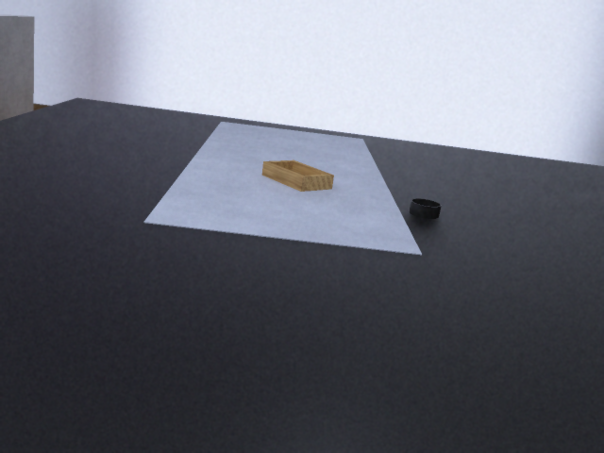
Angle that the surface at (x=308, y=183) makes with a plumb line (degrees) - 0°
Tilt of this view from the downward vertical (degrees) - 73°
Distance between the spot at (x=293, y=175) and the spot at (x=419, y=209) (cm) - 15 cm
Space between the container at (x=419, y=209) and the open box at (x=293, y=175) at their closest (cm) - 10 cm
